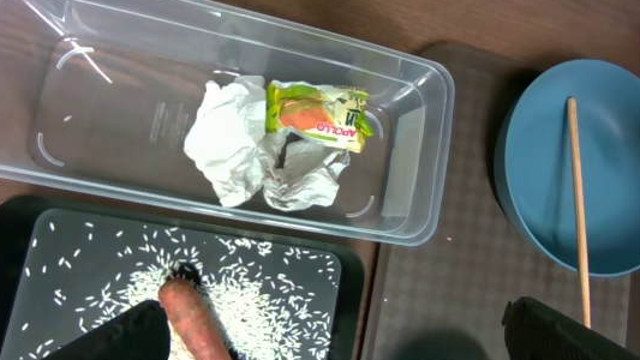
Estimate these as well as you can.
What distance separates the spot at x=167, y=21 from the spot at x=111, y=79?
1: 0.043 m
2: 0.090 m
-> 2: 0.090 m
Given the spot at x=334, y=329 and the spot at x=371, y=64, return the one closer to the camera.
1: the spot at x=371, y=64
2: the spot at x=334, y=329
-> 1: the spot at x=371, y=64
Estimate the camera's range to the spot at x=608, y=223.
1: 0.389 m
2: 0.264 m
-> 1: 0.389 m
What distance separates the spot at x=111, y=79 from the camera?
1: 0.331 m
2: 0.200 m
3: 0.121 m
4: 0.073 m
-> 1: 0.331 m
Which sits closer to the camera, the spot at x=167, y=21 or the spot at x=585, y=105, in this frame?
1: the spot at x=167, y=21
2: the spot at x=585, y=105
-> 1: the spot at x=167, y=21
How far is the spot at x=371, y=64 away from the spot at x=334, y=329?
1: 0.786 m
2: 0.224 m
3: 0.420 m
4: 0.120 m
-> 2: 0.224 m
